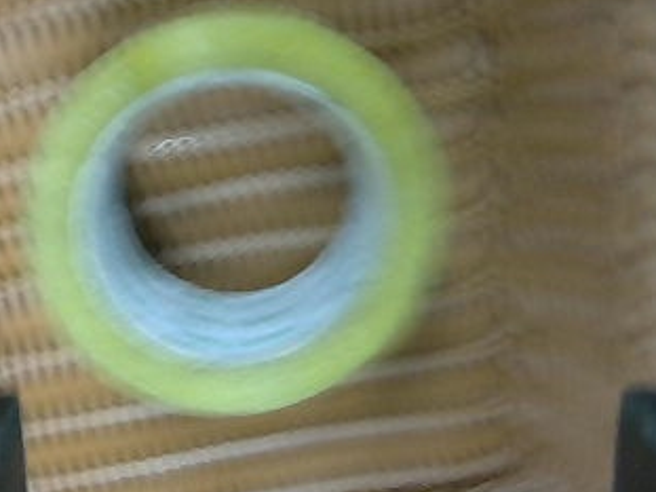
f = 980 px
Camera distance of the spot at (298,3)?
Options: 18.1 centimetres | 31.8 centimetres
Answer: 31.8 centimetres
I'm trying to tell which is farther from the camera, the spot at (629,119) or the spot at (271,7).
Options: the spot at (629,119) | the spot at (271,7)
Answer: the spot at (271,7)
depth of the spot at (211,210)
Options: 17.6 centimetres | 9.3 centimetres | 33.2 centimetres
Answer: 33.2 centimetres
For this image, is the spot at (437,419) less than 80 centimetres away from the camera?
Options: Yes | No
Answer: Yes
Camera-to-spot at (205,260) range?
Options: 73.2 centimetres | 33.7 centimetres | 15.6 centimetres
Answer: 33.7 centimetres
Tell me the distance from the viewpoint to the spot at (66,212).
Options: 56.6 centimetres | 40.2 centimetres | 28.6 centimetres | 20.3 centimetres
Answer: 28.6 centimetres
